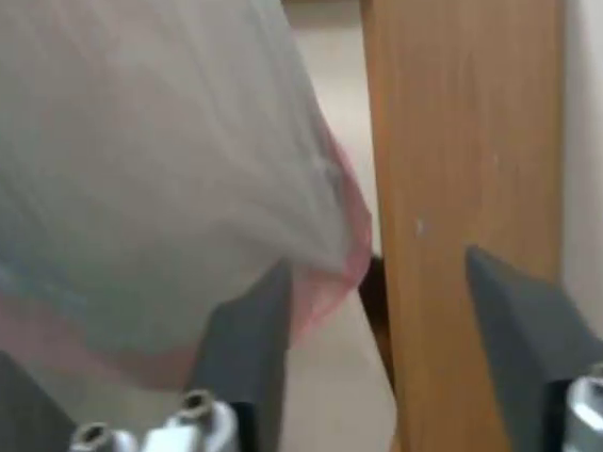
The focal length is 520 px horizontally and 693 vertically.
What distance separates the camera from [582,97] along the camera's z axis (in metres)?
0.575

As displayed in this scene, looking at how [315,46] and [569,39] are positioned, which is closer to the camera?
[315,46]

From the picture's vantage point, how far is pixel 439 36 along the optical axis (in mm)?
396

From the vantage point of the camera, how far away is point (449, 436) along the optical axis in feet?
1.607

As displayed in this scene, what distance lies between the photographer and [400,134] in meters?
0.375

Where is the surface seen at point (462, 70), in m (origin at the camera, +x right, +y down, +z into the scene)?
(0.134, -0.097, 0.424)

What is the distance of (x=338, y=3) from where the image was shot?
1.177 ft

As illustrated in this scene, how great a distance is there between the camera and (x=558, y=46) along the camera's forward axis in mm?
561

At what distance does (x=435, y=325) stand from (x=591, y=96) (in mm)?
303

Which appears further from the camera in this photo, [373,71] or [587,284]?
[587,284]

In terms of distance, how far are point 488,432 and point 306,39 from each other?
378 mm

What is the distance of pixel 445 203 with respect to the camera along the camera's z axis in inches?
17.01

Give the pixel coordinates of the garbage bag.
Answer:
(75, 120)

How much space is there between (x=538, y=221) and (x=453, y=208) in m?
0.197

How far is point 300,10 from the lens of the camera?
38.2cm

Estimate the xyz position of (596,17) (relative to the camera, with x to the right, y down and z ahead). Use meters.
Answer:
(0.321, -0.170, 0.542)

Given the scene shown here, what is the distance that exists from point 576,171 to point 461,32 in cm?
28.5
